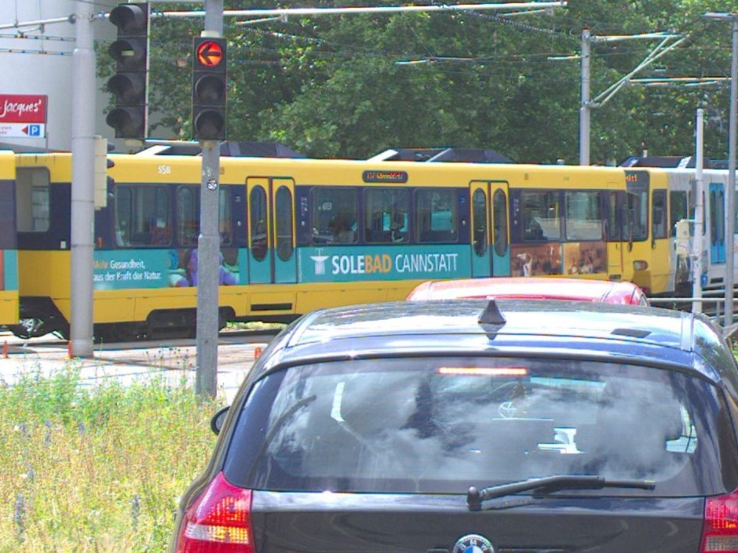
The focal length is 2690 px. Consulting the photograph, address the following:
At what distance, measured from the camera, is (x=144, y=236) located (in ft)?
158

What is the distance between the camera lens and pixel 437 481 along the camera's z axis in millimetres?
6645

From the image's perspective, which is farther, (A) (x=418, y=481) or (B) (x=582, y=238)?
(B) (x=582, y=238)

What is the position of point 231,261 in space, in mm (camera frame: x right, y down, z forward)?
(-2555, -272, 50044)

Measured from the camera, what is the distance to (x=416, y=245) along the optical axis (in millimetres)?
54537

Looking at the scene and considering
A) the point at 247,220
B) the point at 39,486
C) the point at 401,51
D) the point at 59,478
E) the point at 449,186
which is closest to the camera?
the point at 39,486

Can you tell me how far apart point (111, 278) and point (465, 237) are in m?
15.4

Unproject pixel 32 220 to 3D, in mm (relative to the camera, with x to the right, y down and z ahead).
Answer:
(-5811, -966, 46655)

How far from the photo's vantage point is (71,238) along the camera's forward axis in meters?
48.3

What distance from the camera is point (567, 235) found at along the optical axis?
59975 mm

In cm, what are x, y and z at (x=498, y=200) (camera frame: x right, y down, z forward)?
(274, -160, 5697)

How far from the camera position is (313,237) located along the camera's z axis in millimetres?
51972

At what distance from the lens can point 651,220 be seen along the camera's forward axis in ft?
202

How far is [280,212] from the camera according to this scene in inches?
2014

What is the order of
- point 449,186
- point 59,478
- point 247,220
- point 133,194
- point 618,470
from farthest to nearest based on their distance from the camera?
1. point 449,186
2. point 247,220
3. point 133,194
4. point 59,478
5. point 618,470

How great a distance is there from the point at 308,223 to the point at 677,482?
1757 inches

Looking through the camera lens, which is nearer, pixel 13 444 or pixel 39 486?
pixel 39 486

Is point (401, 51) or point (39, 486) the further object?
point (401, 51)

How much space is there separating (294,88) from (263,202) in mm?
28641

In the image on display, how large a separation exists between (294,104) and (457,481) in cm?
7191

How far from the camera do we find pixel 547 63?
7608 cm

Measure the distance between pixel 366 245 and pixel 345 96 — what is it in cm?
2202

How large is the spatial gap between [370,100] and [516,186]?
16326 mm
